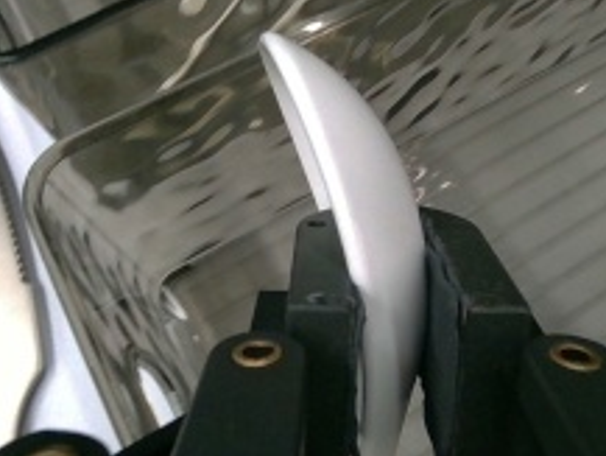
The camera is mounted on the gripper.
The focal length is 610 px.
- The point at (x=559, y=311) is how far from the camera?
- 6.7in.
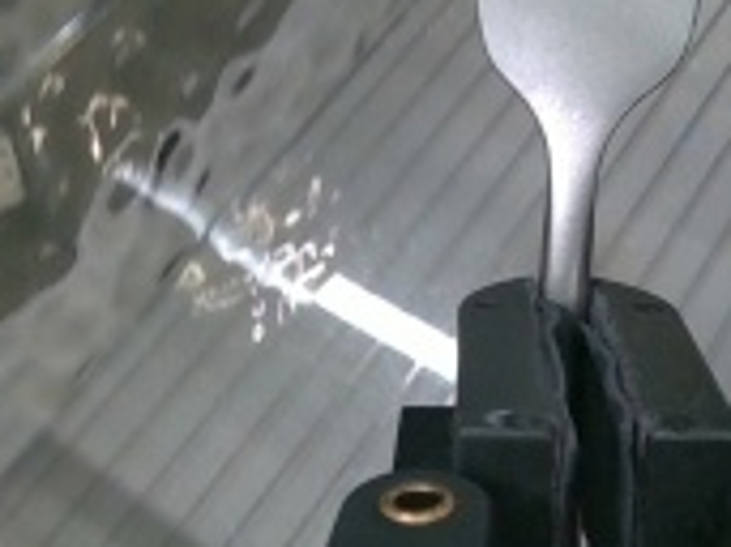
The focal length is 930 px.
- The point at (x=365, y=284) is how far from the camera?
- 8.3in.
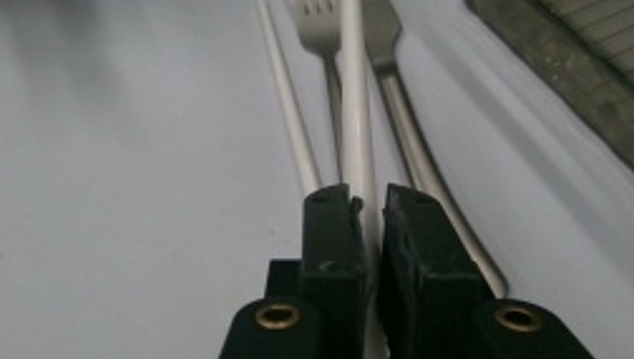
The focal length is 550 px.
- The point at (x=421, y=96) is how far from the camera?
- 9.3in.
